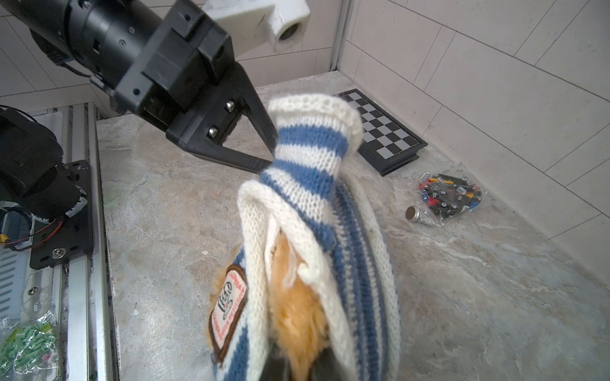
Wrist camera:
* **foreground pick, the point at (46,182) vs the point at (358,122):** point at (358,122)
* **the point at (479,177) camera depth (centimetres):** 50.1
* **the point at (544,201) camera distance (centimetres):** 42.3
